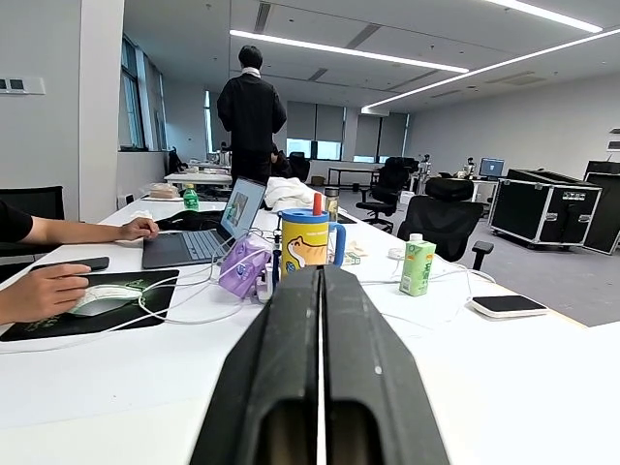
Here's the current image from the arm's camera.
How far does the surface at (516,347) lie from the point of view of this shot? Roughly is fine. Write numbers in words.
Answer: fifty-one centimetres
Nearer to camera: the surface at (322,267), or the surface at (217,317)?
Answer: the surface at (322,267)
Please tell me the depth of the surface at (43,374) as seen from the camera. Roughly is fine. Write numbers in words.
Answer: thirty-nine centimetres
